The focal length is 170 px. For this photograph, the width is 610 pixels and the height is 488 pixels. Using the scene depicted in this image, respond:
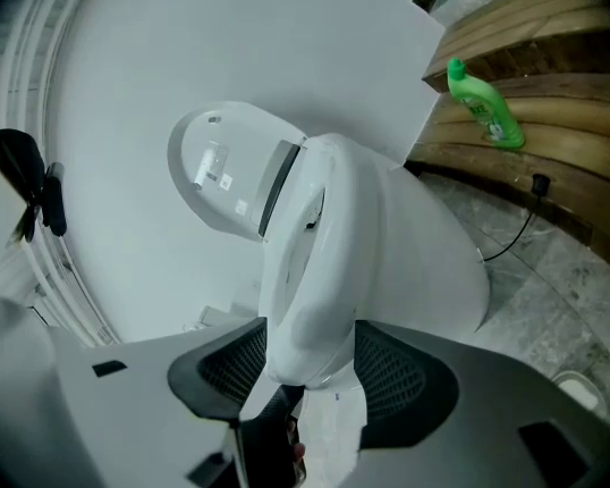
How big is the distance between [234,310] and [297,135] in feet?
3.471

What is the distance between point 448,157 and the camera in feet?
1.408

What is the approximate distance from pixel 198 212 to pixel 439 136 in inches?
36.67

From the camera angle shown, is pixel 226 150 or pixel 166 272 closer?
pixel 226 150

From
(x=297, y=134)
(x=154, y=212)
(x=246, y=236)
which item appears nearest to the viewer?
(x=297, y=134)

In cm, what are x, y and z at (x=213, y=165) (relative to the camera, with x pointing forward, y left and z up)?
(57.1, 34.4, 29.5)

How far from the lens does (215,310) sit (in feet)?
3.189

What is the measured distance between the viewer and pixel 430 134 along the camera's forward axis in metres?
0.511

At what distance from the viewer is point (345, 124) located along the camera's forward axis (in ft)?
1.753

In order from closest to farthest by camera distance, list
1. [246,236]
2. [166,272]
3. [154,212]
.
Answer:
[246,236] < [154,212] < [166,272]

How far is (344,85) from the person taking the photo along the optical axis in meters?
0.467

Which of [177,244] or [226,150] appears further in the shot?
[177,244]

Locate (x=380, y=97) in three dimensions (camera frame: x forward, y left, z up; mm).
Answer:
(472, -269, 529)

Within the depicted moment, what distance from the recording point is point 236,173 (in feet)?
1.849

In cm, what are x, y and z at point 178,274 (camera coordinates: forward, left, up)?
(94.3, 79.9, -19.1)

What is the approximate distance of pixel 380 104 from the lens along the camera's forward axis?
48.7 cm

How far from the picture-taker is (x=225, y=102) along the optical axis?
43.0 cm

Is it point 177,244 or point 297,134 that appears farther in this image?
point 177,244

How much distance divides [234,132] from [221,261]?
0.630m

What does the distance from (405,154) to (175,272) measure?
137.8 centimetres

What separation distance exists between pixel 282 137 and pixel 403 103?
470 mm

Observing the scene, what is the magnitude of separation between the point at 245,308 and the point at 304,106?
1.119 m

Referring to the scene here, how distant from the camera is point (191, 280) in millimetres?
958
